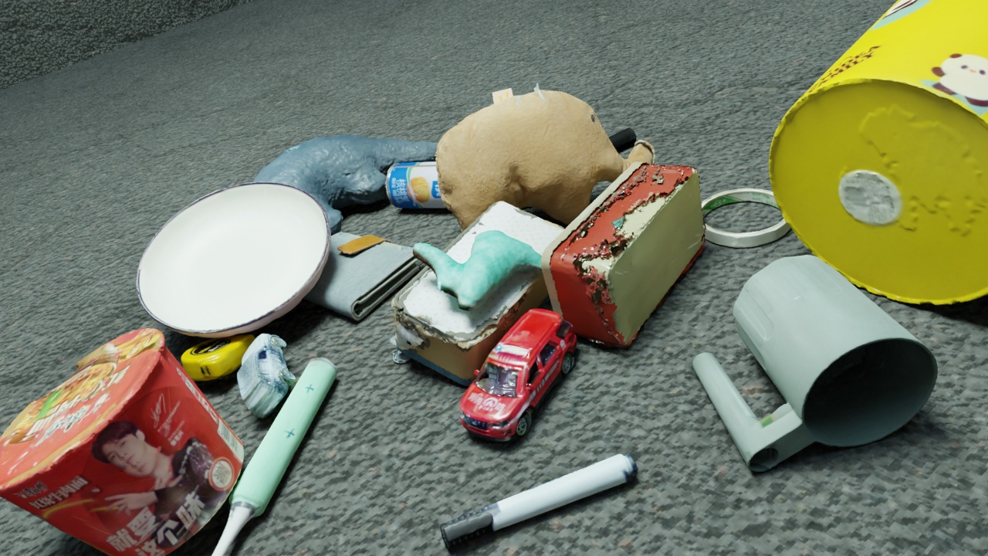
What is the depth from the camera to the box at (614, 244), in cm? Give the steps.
Opposite edges: (697, 170), (573, 328)
Real size parallel to the image plane ~ 16.6 cm
Size in the image = sqrt((697 - 573)**2 + (328 - 170)**2) = 201 px
Focal length ~ 710 px
Distance from the camera = focal length * real size / size in the image = 710 * 16.6 / 201 = 58.6 cm
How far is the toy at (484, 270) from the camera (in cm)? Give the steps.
Opposite edges: (438, 288), (520, 240)
Real size parallel to the image plane ~ 7.4 cm
Size in the image = sqrt((520 - 438)**2 + (288 - 240)**2) = 95 px
Distance from the camera = focal length * real size / size in the image = 710 * 7.4 / 95 = 55.3 cm
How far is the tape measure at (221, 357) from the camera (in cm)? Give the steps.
Opposite edges: (181, 355), (250, 343)
Real size parallel to the image plane ~ 6.4 cm
Size in the image = sqrt((250 - 181)**2 + (355 - 343)**2) = 70 px
Distance from the camera = focal length * real size / size in the image = 710 * 6.4 / 70 = 64.9 cm
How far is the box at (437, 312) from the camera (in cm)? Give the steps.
Opposite edges: (532, 213), (395, 362)
Real size parallel to the image plane ~ 17.3 cm
Size in the image = sqrt((532 - 395)**2 + (362 - 213)**2) = 202 px
Distance from the camera = focal length * real size / size in the image = 710 * 17.3 / 202 = 60.8 cm
